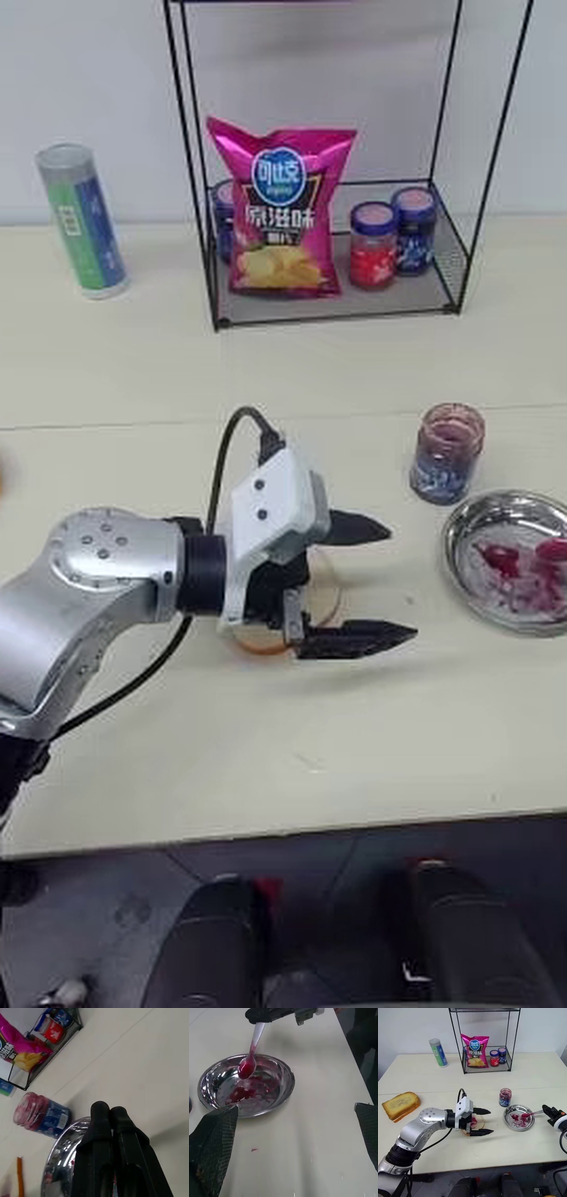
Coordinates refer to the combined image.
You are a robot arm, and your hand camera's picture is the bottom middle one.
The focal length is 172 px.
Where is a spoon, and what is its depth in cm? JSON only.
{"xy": [253, 1048], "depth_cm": 27.0}
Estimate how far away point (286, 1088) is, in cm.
25.0
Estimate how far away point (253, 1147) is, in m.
0.196
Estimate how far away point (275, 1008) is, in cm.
25.2
